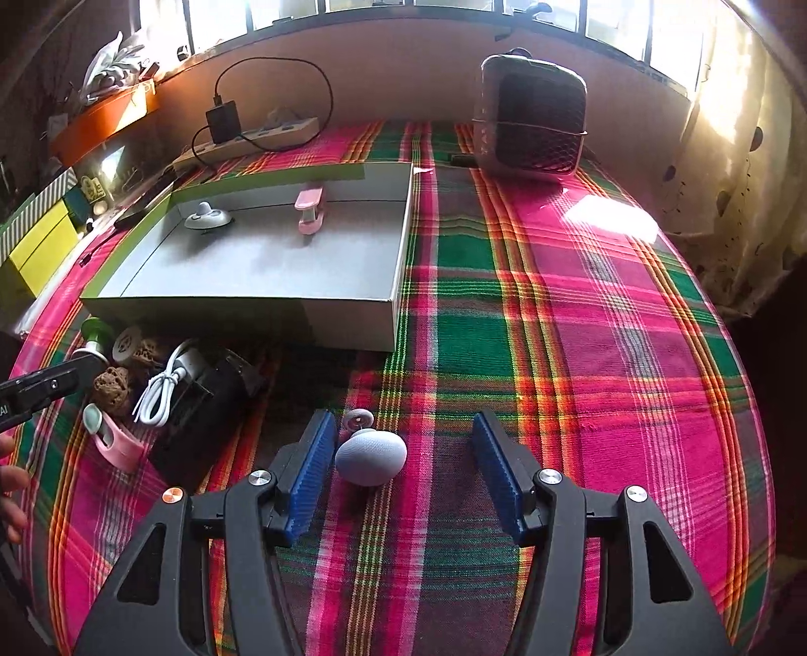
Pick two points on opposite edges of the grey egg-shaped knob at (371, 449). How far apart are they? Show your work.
True span ≈ 2.3 cm
Opposite edges: (342, 443), (407, 457)
Span in the image = √((407 − 342)² + (457 − 443)²) = 66 px
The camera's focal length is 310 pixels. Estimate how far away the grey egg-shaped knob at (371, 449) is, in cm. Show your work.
Depth = focal length × true span ÷ span in the image = 310 × 2.3 ÷ 66 = 10.8 cm
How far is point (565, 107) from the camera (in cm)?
19.7
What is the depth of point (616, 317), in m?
0.16
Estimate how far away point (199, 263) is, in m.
0.20
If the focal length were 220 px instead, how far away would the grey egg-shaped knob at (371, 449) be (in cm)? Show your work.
Depth = focal length × true span ÷ span in the image = 220 × 2.3 ÷ 66 = 7.7 cm
